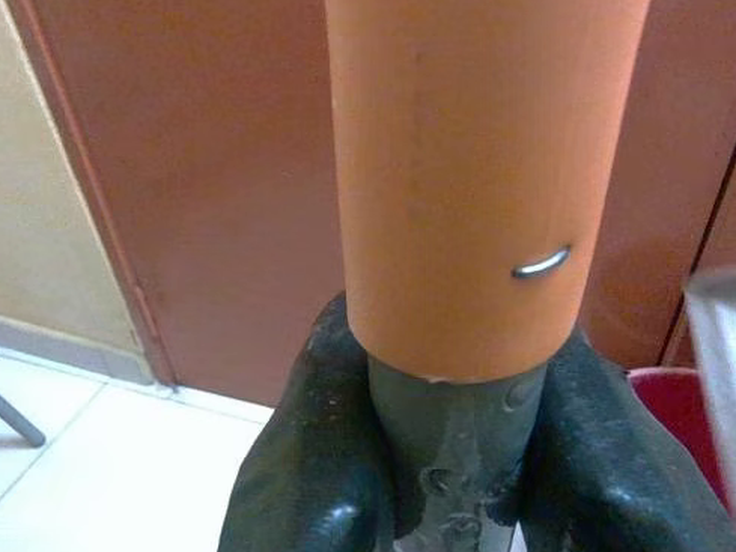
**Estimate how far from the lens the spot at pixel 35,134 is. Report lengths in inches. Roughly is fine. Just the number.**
34

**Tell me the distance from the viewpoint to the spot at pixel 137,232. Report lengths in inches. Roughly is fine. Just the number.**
36

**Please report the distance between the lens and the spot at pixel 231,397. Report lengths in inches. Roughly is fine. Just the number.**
44

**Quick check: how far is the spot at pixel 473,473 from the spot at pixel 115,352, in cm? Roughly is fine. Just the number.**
117

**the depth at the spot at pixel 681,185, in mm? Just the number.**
614

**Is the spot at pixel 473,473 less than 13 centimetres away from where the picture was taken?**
Yes

